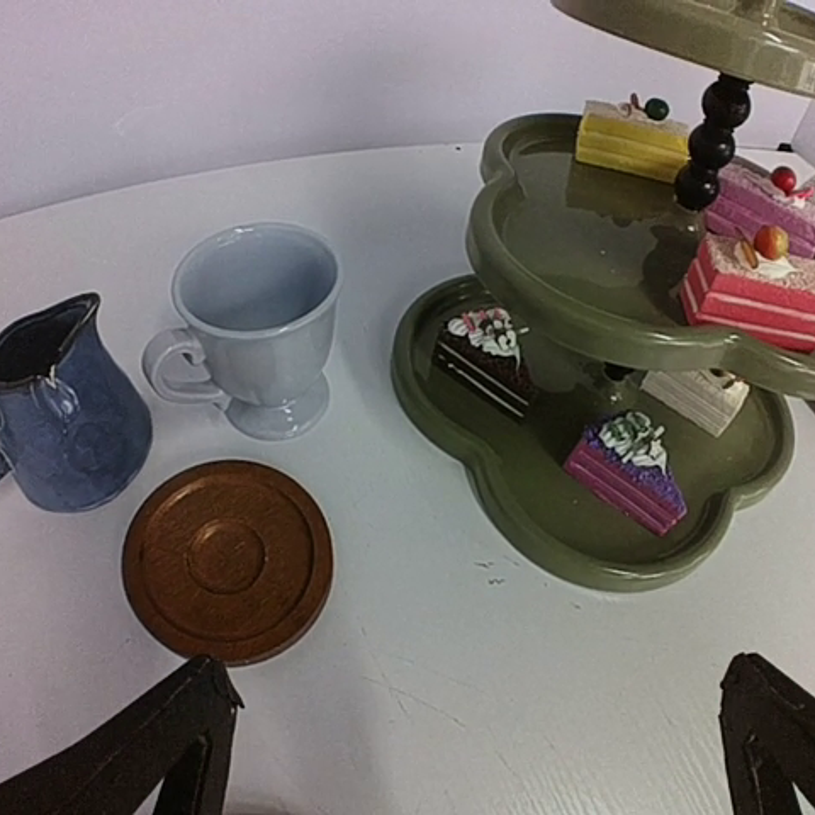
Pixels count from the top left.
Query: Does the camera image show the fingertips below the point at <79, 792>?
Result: no
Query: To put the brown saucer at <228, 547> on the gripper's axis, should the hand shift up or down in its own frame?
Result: down
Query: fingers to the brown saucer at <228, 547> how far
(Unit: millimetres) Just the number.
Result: 214
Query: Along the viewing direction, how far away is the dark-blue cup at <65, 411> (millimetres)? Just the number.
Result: 231
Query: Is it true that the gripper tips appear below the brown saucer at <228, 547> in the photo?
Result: yes
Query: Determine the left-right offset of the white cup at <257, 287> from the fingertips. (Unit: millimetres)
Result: 125 to the left
